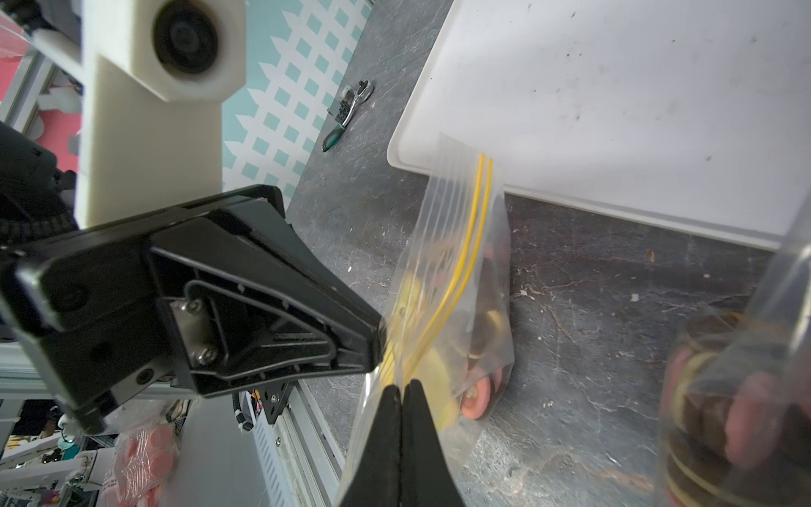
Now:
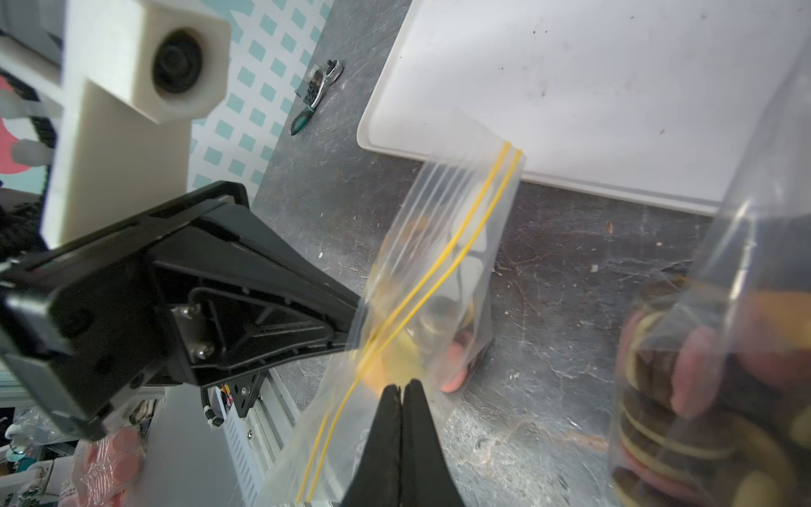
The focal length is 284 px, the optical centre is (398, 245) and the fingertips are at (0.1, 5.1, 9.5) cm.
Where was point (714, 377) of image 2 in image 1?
[774, 428]
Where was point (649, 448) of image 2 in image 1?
[700, 497]
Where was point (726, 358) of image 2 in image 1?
[787, 408]
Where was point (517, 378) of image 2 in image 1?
[551, 407]
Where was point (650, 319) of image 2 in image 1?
[700, 359]
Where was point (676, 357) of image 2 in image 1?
[730, 404]
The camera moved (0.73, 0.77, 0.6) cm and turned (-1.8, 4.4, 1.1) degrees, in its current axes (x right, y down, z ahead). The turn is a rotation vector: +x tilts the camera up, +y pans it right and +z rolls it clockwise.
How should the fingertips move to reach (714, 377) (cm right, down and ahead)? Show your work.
Same point in image 1: (774, 428)
Lens distortion: small, but non-square pixels can throw off triangulation
Estimated depth ≈ 9.2 cm
Right of the camera ≈ 10.3 cm
Down from the camera ≈ 4.0 cm
From the fingertips = (right, down, depth) − fingertips = (10.3, 4.0, 9.2) − (0.1, 5.1, 9.5) = (10.2, -1.1, -0.3) cm
Between the fingers? no
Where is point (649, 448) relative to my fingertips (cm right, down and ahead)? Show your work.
Same point in image 1: (700, 497)
Lens distortion: small, but non-square pixels can throw off triangulation
Estimated depth ≈ 10.3 cm
Right of the camera ≈ 9.1 cm
Down from the camera ≈ 6.9 cm
From the fingertips = (right, down, depth) − fingertips = (9.1, 6.9, 10.3) − (0.1, 5.1, 9.5) = (9.0, 1.8, 0.8) cm
Between the fingers? no
